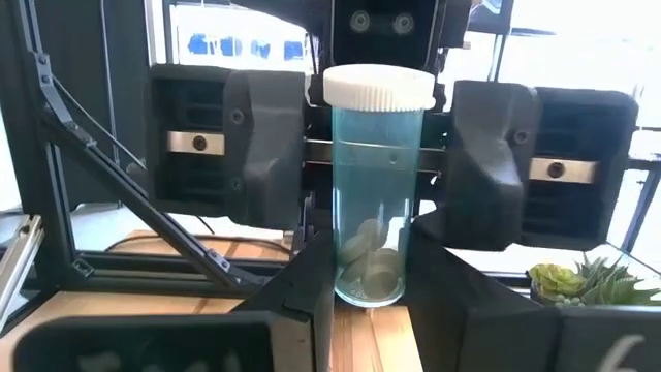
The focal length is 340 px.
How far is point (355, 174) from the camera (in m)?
0.09
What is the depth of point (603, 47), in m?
3.19
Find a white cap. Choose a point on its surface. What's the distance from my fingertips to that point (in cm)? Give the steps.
Where the fingertips would meet: at (369, 243), depth ≈ 10.9 cm
White cap: at (382, 88), depth ≈ 7.6 cm
Ahead = object depth - fingertip depth = 7.6 - 10.9 = -3.3 cm
Right of the fingertips ≈ 0.0 cm
Down from the fingertips ≈ -4.1 cm
Distance = sqrt(ahead^2 + right^2 + down^2) = sqrt((-3.3)^2 + 0.0^2 + (-4.1)^2) = 5.3 cm
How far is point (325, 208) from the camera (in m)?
0.13
